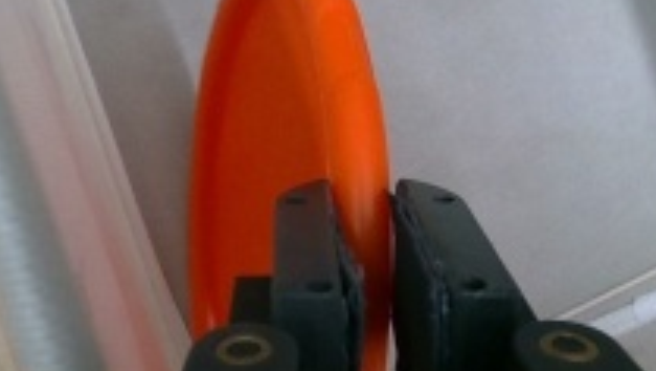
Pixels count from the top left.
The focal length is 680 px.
The estimated depth of point (522, 253) from the camera is 0.276 m.
From where the picture was taken, point (114, 4) is about 0.244 m away.
The camera is separated from point (108, 99) by 0.245 m.
